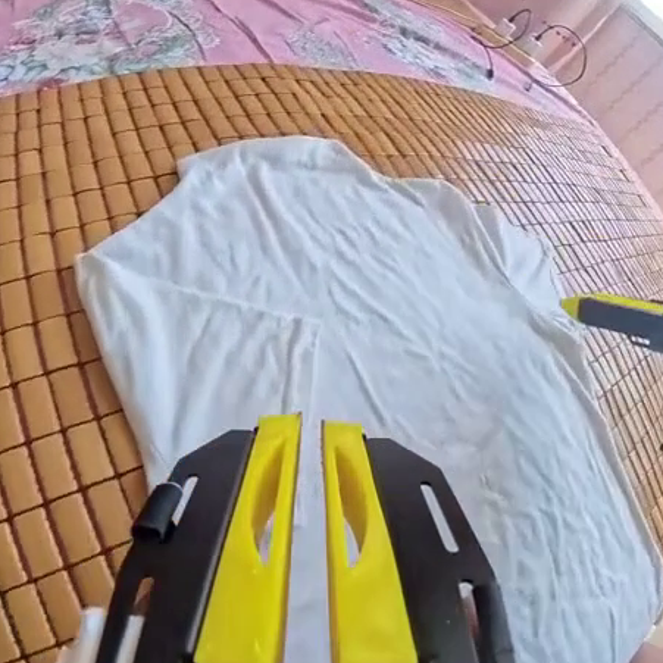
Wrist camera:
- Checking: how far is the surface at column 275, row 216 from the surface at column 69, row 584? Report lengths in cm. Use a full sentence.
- Measured point to point, the surface at column 275, row 216 and the surface at column 69, row 584 are 30.7 cm apart.
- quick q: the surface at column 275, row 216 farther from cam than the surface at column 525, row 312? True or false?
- false
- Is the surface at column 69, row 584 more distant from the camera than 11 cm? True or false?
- true
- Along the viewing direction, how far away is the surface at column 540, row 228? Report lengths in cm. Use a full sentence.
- From where the picture was taken, the surface at column 540, row 228 is about 52.6 cm away.
